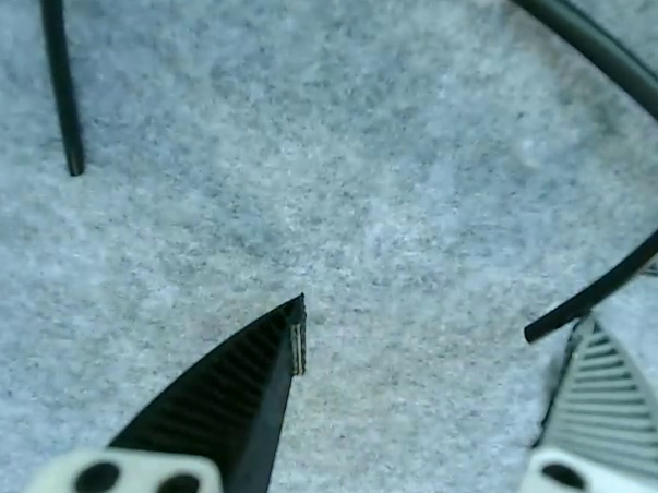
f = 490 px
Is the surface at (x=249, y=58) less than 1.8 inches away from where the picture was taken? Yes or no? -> no
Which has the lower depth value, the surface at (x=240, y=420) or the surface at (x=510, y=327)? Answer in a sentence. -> That would be the surface at (x=240, y=420).
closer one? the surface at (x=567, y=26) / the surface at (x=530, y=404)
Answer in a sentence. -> The surface at (x=567, y=26) is in front.
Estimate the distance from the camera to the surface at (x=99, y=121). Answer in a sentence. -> The surface at (x=99, y=121) sits about 4.3 inches away.
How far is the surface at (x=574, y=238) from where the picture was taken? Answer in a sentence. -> It's roughly 4.8 inches from the lens.
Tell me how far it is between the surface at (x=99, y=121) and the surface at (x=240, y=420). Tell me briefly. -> Straight line: 2.8 inches.
